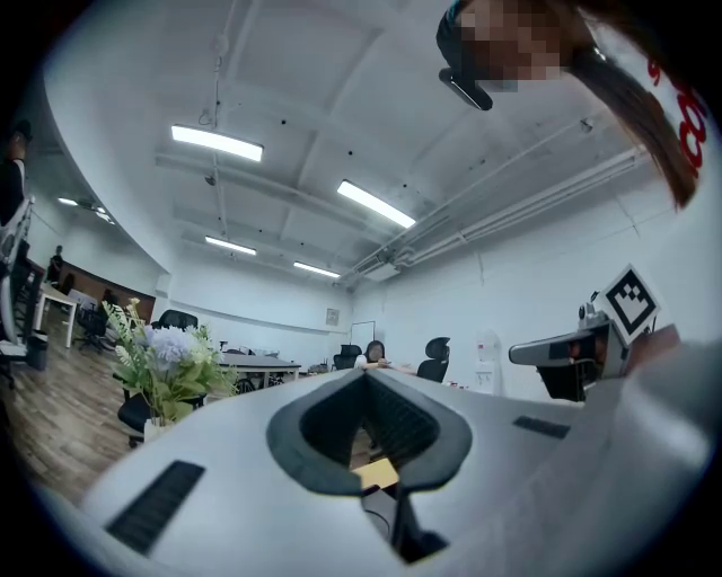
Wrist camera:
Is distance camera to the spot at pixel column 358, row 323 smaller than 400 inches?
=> yes
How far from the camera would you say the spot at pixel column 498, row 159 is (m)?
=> 1.832 metres
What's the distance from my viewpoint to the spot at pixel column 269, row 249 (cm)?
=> 410.6 centimetres
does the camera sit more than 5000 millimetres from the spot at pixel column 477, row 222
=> no
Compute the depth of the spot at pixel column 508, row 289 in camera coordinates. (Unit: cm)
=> 204.6 centimetres
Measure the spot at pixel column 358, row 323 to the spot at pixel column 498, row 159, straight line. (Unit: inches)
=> 187.0 inches
